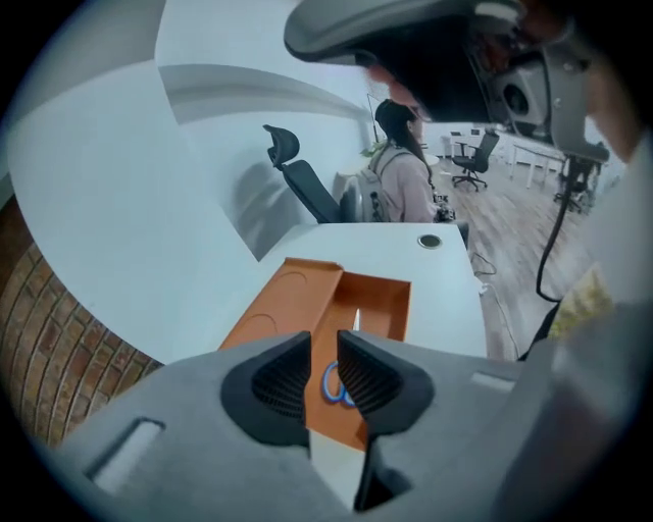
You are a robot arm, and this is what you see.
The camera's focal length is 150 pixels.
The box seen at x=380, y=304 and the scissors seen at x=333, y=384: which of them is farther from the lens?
the box
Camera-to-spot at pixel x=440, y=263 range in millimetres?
Roughly 296 mm from the viewpoint.
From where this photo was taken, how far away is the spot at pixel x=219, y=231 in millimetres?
It's roughly 385 mm from the lens.
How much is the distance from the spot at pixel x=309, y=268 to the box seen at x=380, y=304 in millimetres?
Approximately 149 mm.
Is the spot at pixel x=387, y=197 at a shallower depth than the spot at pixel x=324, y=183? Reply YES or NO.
YES.
